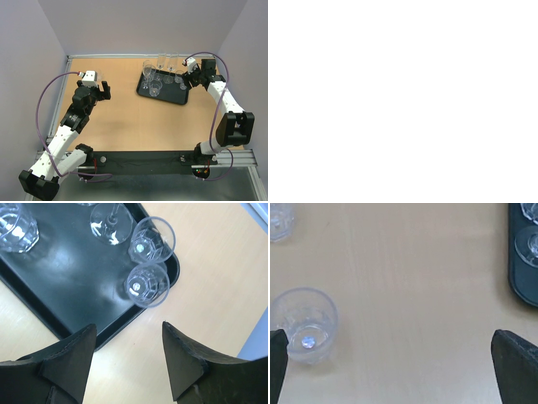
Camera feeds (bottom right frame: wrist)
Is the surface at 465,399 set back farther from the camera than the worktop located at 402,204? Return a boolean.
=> false
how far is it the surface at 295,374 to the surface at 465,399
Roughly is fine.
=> 18 cm
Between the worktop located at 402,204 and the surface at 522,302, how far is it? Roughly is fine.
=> 20 cm
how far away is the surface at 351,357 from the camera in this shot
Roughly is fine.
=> 40 cm
